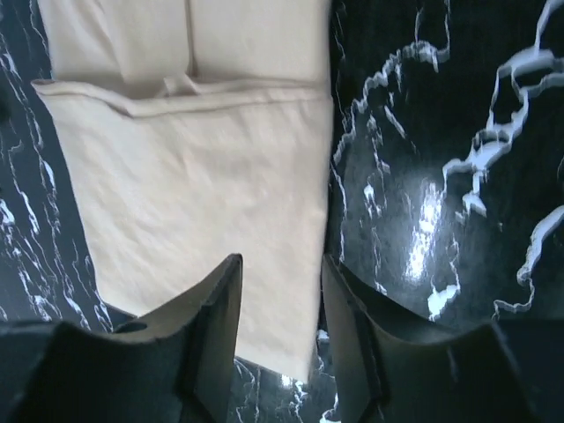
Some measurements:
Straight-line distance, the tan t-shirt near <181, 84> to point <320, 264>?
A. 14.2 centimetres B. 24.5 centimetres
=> A
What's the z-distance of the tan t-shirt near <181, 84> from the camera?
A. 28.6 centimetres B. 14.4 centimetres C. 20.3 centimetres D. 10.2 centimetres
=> C
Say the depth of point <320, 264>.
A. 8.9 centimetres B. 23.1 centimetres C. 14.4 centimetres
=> B
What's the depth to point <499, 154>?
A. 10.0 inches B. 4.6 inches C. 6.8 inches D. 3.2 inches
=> C
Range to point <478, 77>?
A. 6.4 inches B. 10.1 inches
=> A
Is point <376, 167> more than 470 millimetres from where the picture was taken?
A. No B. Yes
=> A
